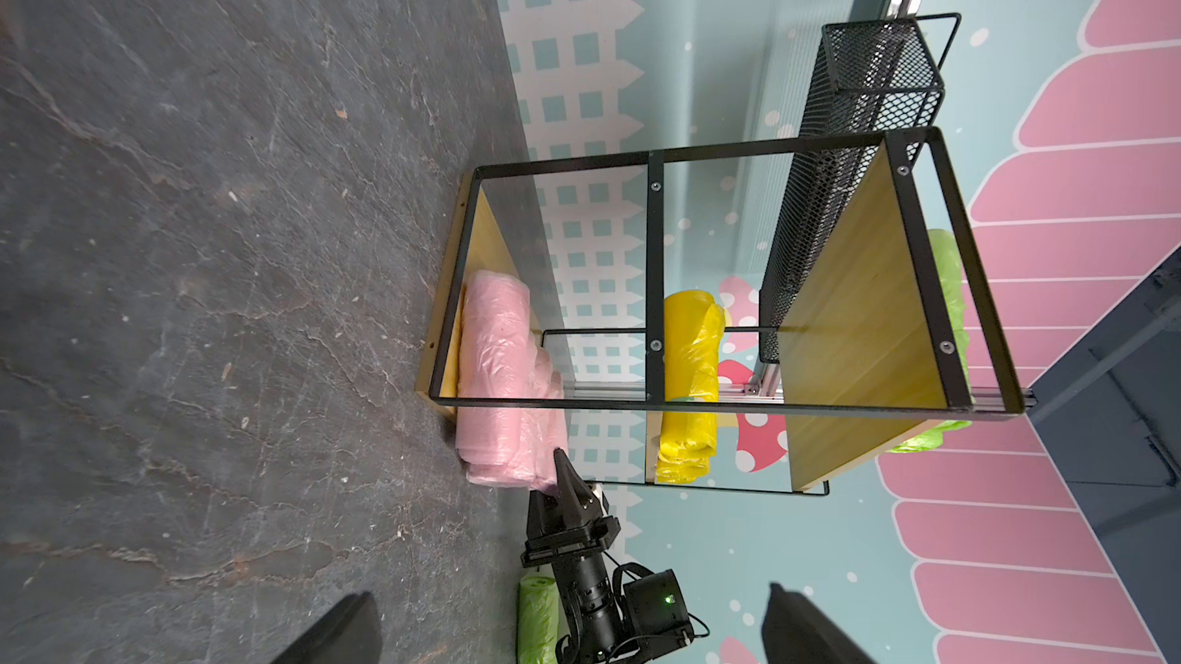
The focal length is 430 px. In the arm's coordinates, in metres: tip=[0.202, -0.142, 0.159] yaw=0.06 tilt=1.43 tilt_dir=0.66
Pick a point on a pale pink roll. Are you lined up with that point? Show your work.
Pale pink roll: at (496, 341)
Spot straight below the gripper: (40, 585)
Offset right in the image ≈ 0.226 m
Offset up in the image ≈ 0.108 m
Image right, in the arm's axes = (cos(yaw), sin(yaw)) = (cos(0.06), sin(0.06)) = (0.998, 0.060)
Image up, in the arm's axes = (-sin(yaw), cos(yaw)) = (-0.060, 0.998)
Move = offset right · image right + offset up · image up = 0.226 · (0.998, 0.060) + 0.108 · (-0.060, 0.998) = (0.219, 0.121) m
New position = tip + move = (0.202, -0.142) + (0.219, 0.121) = (0.421, -0.021) m
Distance to move = √(0.219² + 0.121²) = 0.250 m
Lined up (within 0.02 m)? 0.250 ≥ 0.02, so no
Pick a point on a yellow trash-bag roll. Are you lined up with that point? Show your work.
Yellow trash-bag roll: at (691, 309)
Spot straight below the gripper: (40, 585)
Offset right in the image ≈ 0.277 m
Offset up in the image ≈ 0.139 m
Image right, in the arm's axes = (cos(yaw), sin(yaw)) = (cos(0.06), sin(0.06)) = (0.998, 0.060)
Image up, in the arm's axes = (-sin(yaw), cos(yaw)) = (-0.060, 0.998)
Move = offset right · image right + offset up · image up = 0.277 · (0.998, 0.060) + 0.139 · (-0.060, 0.998) = (0.268, 0.155) m
New position = tip + move = (0.202, -0.142) + (0.268, 0.155) = (0.470, 0.013) m
Distance to move = √(0.268² + 0.155²) = 0.310 m
Lined up (within 0.02 m)? 0.310 ≥ 0.02, so no
